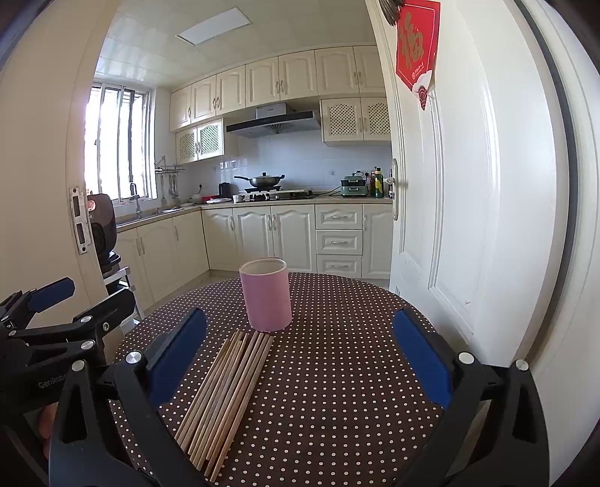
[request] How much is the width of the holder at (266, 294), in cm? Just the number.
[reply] 7.4
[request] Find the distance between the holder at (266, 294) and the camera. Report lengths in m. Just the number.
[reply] 0.350
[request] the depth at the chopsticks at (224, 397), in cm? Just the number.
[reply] 22.5
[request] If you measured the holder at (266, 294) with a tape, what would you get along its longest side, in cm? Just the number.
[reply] 12.8
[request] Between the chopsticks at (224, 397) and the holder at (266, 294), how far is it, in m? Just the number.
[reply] 0.169
